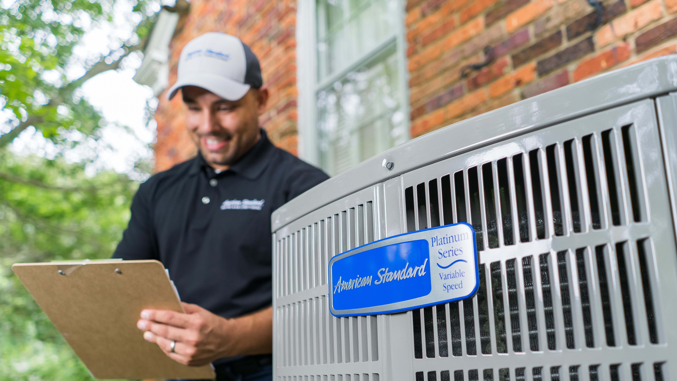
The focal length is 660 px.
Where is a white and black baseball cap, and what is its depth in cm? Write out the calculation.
Position in the image: (217, 66)
Opposite edges: (177, 62), (260, 70)
Span in the image = √((260 − 177)² + (70 − 62)²) = 83 px
Physical span ≈ 17.4 cm
Distance from the camera = focal length × physical span ÷ span in the image = 660 × 17.4 ÷ 83 = 138.4 cm
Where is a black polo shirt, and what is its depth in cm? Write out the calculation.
Position in the image: (216, 226)
Opposite edges: (165, 265), (303, 161)
Span in the image = √((303 − 165)² + (265 − 161)²) = 173 px
Physical span ≈ 35.4 cm
Distance from the camera = focal length × physical span ÷ span in the image = 660 × 35.4 ÷ 173 = 135.1 cm
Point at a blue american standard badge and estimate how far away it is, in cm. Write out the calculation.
Position in the image: (404, 272)
Opposite edges: (329, 291), (475, 255)
Span in the image = √((475 − 329)² + (291 − 255)²) = 150 px
Physical span ≈ 17.6 cm
Distance from the camera = focal length × physical span ÷ span in the image = 660 × 17.6 ÷ 150 = 77.4 cm
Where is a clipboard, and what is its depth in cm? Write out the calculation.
Position in the image: (109, 314)
Opposite edges: (14, 264), (212, 378)
Span in the image = √((212 − 14)² + (378 − 264)²) = 228 px
Physical span ≈ 36.6 cm
Distance from the camera = focal length × physical span ÷ span in the image = 660 × 36.6 ÷ 228 = 105.9 cm
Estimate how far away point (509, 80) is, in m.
1.552
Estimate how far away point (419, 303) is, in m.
0.767
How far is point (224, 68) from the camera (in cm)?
138.3
